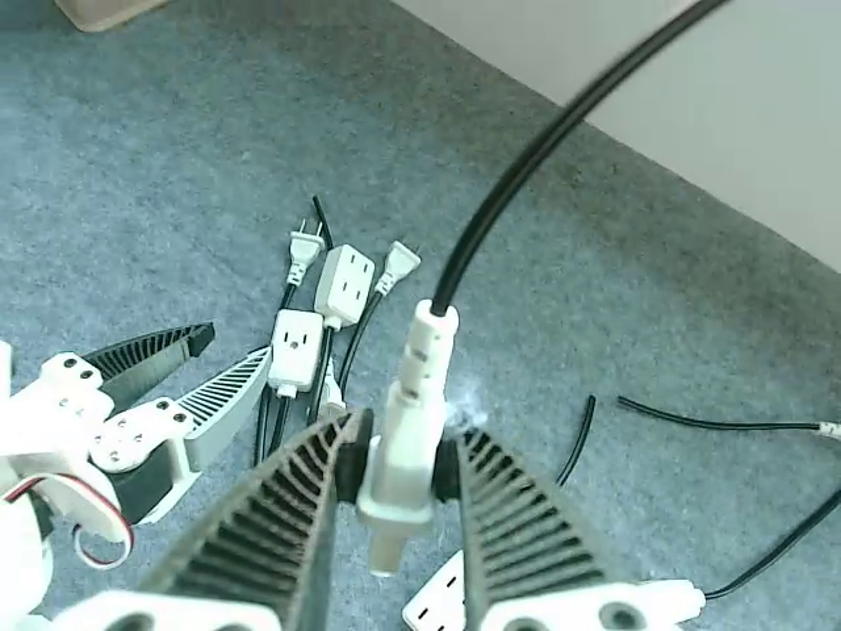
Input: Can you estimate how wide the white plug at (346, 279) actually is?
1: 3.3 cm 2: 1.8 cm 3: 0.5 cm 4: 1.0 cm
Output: 1
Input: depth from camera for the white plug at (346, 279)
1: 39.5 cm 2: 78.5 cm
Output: 1
